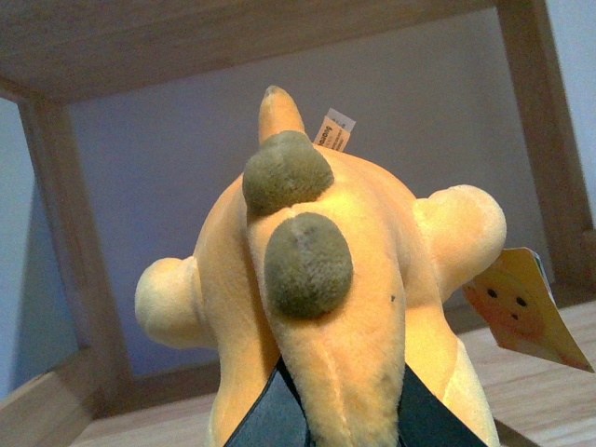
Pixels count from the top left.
How far does the camera sit from the surface at 111,369? Answer in centimeters. Digits only.
=> 45.7
How far does the camera sit from the surface at 46,51? Answer in centimeters. Digits only.
=> 33.2
How far does the camera sit from the surface at 104,413? Answer in centimeters. Digits only.
=> 41.9
How far does the camera sit from the surface at 580,256? Answer in centimeters. Digits only.
=> 44.0
